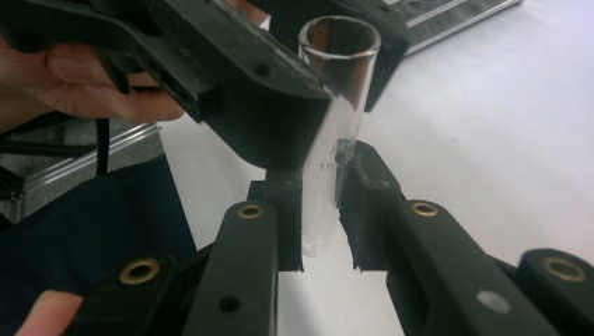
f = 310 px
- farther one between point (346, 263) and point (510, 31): point (510, 31)
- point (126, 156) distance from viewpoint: 1199 mm
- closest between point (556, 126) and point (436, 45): point (556, 126)
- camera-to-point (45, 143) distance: 1134 mm
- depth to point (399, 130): 251 mm
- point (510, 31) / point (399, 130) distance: 166 mm
